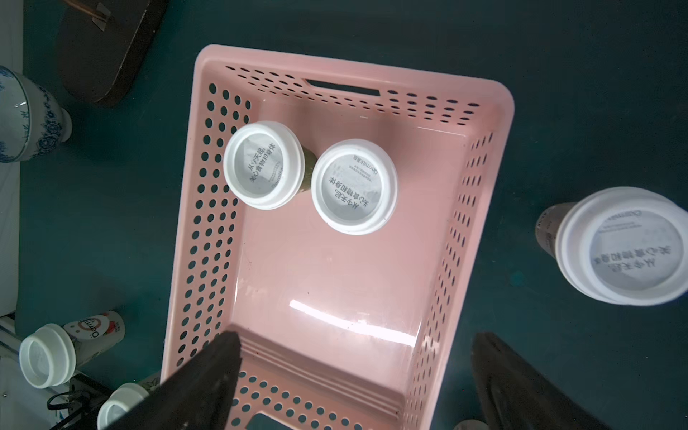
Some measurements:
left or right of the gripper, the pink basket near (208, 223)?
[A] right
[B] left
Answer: B
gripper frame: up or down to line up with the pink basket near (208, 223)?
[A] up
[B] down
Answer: B
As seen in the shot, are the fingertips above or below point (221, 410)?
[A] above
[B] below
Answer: A
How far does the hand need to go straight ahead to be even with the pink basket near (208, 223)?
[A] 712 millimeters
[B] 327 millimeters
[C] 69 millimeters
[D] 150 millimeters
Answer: D
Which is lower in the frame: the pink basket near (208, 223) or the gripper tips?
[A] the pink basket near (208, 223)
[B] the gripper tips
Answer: B
